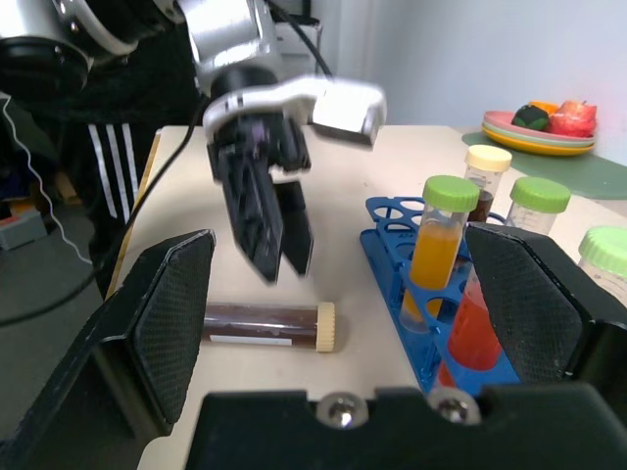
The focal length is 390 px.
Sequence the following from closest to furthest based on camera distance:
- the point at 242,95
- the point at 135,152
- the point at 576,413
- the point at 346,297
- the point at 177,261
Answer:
the point at 576,413, the point at 177,261, the point at 242,95, the point at 346,297, the point at 135,152

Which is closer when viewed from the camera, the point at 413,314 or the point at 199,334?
the point at 199,334

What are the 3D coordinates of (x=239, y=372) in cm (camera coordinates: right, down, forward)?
(-4.6, 9.0, 25.0)

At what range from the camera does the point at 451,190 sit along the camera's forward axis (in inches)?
8.97

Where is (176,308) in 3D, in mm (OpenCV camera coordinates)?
(-26, 15, 75)

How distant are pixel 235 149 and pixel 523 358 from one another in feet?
0.614

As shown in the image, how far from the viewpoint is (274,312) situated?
26.1cm

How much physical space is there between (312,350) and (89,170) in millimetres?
793

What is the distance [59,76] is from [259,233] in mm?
192

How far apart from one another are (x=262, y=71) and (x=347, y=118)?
2.71 inches

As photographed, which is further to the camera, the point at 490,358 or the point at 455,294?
the point at 455,294

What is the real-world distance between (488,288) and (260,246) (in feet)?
0.434

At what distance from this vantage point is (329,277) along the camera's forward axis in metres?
0.340

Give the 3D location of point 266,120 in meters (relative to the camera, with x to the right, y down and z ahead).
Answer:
(-0.026, -0.068, 0.233)

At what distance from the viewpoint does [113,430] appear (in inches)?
2.38

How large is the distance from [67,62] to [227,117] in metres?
0.129

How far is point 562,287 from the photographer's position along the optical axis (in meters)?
0.066

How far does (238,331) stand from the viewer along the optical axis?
9.99 inches

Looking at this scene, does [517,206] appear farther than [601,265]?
Yes

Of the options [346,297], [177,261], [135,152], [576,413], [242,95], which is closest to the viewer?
[576,413]

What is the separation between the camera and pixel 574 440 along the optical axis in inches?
1.66

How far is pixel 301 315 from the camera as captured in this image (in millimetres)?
260

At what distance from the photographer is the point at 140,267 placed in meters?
0.073
